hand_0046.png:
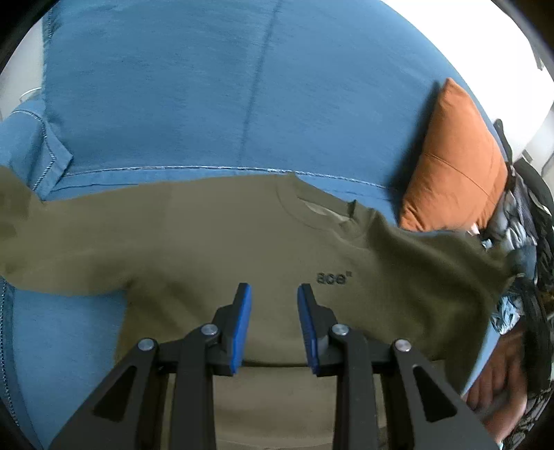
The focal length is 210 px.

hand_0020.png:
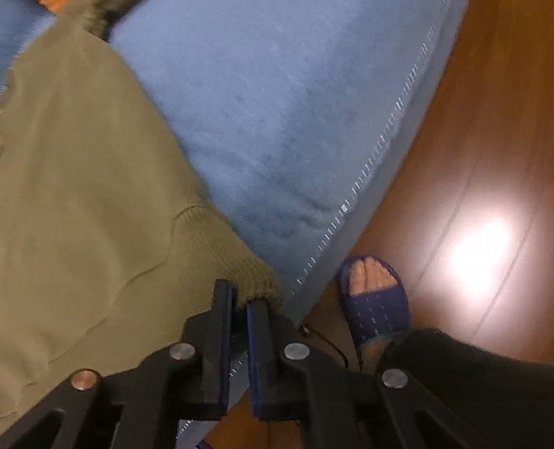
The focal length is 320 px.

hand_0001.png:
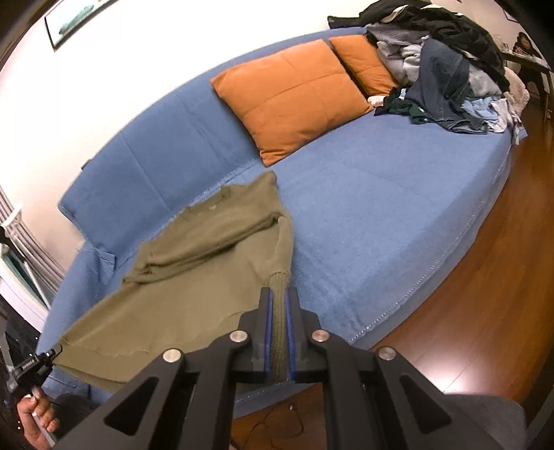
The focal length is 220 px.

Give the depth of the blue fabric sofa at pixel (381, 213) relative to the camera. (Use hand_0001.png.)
Around 37.1 centimeters.
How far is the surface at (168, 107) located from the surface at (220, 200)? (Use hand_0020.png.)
Around 6.9 centimeters.
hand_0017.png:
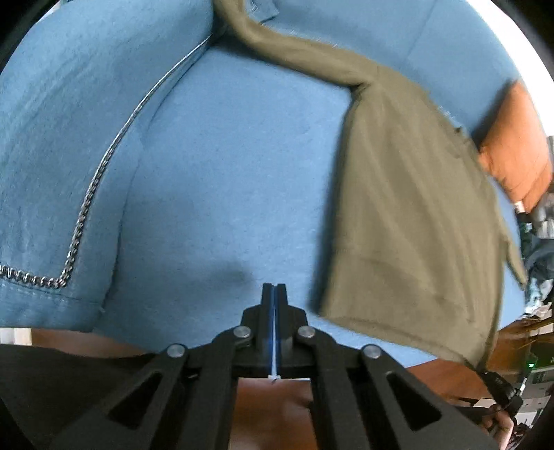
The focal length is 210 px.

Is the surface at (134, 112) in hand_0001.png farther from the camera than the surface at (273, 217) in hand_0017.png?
Yes.
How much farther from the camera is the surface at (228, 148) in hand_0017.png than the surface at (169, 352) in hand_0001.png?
13.8 centimeters.
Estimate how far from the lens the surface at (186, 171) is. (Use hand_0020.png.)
Around 14.4 centimeters.
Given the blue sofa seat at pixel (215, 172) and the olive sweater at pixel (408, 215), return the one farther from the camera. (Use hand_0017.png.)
The olive sweater.
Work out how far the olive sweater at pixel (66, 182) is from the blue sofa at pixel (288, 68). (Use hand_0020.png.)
Around 15.2 centimeters.
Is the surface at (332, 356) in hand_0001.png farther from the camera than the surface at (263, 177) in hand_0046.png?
No.
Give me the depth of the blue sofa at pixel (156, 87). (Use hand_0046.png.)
Around 23.8 centimeters.
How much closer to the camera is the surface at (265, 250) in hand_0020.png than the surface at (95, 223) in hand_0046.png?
10.2 centimeters.
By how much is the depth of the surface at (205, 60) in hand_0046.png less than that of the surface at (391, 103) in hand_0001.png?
47.3 centimeters.
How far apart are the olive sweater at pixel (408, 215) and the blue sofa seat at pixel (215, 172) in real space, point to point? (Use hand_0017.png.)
Around 23.6 centimeters.
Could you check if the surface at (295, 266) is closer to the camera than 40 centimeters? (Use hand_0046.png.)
Yes.
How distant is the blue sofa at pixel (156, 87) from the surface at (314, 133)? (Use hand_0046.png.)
Around 29.1 centimeters.
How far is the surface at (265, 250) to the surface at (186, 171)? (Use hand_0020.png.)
Around 5.2 centimeters.
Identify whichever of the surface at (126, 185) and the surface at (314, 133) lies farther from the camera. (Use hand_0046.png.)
The surface at (314, 133).
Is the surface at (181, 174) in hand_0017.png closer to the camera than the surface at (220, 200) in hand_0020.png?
No.
